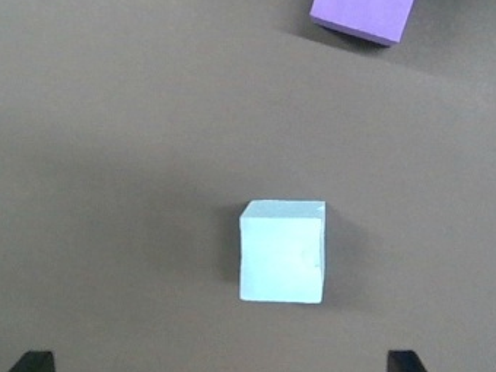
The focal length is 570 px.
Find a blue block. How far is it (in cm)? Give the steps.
Pixel: (280, 231)
Endpoints: (241, 251), (324, 251)
Span in the image = 324 - 241 = 83 px
Actual span: about 5.9 cm
Distance = focal length * actual span / span in the image = 570 * 5.9 / 83 = 40.5 cm
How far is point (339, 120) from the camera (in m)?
0.44
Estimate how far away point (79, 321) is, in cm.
49.9
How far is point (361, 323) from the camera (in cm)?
45.8
